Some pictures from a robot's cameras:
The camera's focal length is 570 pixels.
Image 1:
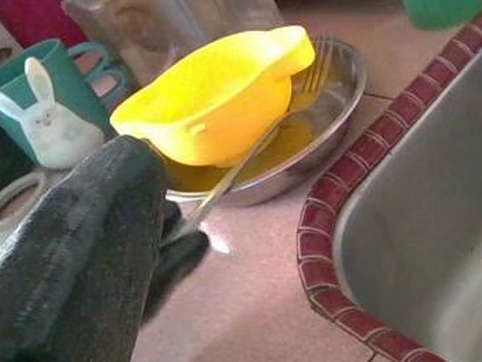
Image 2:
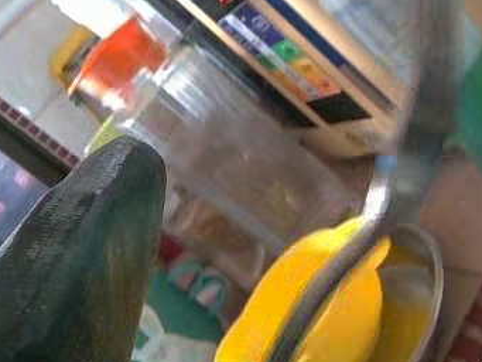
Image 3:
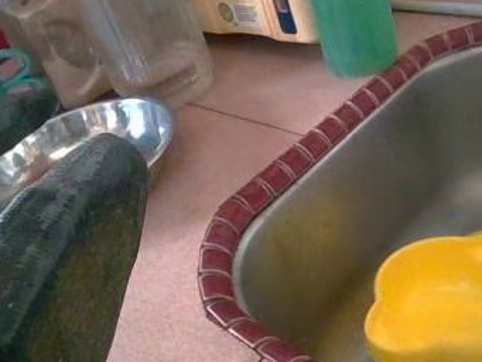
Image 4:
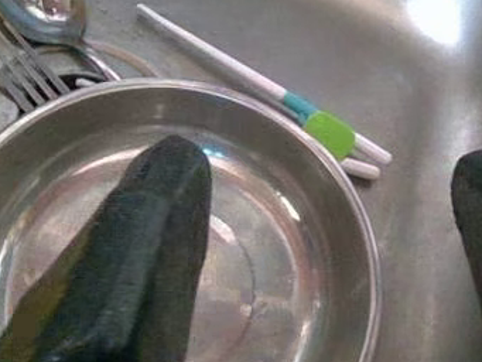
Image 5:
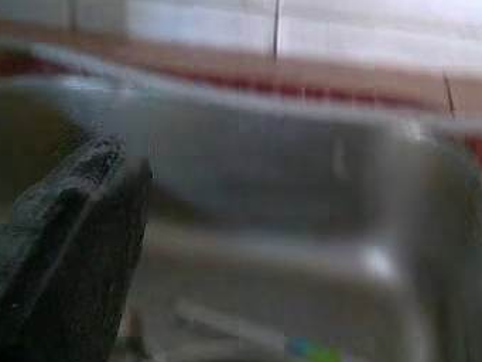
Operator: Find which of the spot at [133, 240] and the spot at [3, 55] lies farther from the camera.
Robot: The spot at [3, 55]
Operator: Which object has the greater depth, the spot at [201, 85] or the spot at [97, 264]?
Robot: The spot at [201, 85]
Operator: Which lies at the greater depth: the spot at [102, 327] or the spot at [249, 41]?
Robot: The spot at [249, 41]
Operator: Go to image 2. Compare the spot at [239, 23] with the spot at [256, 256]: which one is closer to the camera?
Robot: The spot at [239, 23]
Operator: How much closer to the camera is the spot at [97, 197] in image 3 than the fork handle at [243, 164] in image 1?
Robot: 26.3cm
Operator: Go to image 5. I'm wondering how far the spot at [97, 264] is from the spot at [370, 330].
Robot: 37.7cm
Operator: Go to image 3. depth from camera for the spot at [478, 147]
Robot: 46.7cm
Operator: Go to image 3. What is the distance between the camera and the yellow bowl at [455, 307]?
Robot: 38.2cm
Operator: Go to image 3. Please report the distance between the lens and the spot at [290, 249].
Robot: 37.0cm
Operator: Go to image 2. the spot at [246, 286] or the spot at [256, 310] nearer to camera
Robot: The spot at [256, 310]
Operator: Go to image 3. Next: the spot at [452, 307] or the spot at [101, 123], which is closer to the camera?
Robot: The spot at [452, 307]
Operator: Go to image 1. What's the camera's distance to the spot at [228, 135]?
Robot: 34.3cm
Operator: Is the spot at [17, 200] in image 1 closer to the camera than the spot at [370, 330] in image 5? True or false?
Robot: False
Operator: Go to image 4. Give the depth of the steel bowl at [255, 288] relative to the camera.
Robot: 21.5cm
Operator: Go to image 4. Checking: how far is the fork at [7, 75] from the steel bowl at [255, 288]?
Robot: 14.9cm
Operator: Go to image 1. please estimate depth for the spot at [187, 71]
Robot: 40.4cm
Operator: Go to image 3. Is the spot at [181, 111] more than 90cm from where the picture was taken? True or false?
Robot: False
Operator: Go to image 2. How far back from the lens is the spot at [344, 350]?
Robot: 33.9cm
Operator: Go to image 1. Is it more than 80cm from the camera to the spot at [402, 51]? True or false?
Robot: False
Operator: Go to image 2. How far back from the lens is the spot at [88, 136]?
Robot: 93.3cm
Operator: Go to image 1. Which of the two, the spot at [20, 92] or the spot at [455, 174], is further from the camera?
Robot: The spot at [20, 92]
